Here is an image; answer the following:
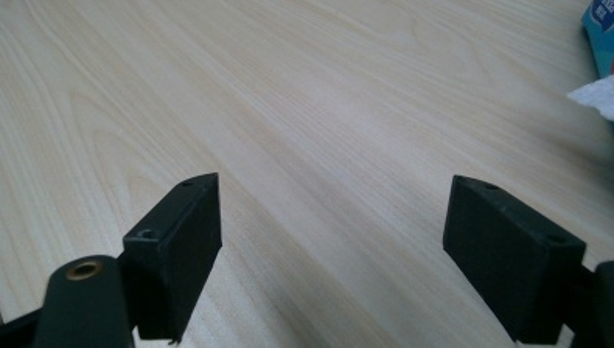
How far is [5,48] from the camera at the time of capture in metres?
0.23

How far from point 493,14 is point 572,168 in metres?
0.11

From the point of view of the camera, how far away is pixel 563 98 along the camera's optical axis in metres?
0.17

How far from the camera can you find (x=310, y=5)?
0.22 m

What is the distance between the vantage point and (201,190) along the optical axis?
85 millimetres

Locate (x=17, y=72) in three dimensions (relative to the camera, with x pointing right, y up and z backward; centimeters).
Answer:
(-18.8, 6.6, -21.3)

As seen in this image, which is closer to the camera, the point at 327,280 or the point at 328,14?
the point at 327,280

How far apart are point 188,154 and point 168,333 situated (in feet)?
0.36

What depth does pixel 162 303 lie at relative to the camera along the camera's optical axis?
0.07 meters

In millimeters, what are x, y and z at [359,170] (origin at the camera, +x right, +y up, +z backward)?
(24, 2, -153)

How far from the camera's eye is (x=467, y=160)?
0.15m

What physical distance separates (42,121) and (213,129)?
0.339 feet

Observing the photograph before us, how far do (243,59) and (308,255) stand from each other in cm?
12.6

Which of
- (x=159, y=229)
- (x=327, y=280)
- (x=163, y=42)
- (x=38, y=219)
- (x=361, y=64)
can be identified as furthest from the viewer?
(x=163, y=42)

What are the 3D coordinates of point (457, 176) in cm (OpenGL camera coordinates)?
(4.1, -0.1, -9.4)

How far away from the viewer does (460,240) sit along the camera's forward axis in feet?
0.30

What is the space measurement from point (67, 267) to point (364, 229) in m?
0.10

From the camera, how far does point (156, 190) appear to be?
15.7cm

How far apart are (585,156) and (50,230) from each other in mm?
239

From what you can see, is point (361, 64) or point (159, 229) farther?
point (361, 64)

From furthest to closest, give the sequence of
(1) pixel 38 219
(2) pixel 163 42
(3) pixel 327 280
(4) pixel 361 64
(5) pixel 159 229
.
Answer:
1. (2) pixel 163 42
2. (4) pixel 361 64
3. (1) pixel 38 219
4. (3) pixel 327 280
5. (5) pixel 159 229

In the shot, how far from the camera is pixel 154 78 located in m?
0.20

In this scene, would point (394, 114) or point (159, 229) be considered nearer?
point (159, 229)
